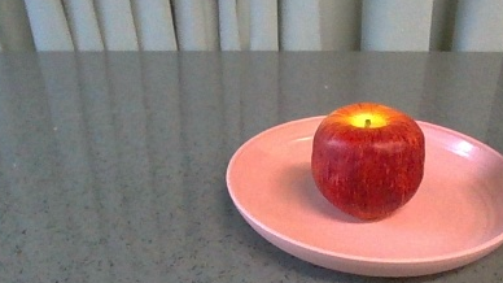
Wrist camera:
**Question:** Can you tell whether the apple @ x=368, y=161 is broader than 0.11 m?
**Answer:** nope

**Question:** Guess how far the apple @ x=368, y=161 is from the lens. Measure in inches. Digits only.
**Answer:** 11.8

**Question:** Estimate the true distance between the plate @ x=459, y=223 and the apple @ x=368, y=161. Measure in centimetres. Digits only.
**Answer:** 8.0

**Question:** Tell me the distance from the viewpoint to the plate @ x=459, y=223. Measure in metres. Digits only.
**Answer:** 0.331

